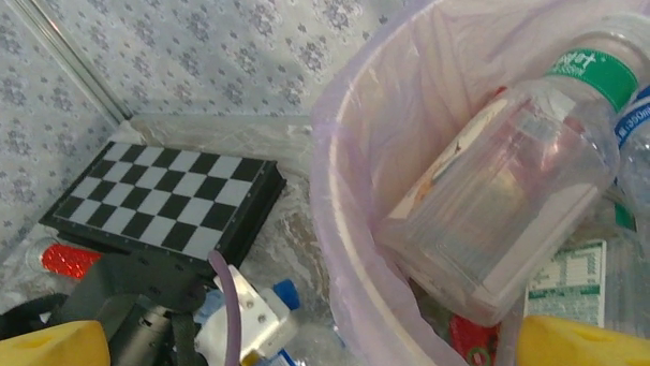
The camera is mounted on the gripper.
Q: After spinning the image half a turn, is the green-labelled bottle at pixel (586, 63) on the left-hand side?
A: yes
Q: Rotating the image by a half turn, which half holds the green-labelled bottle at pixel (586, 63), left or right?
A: left
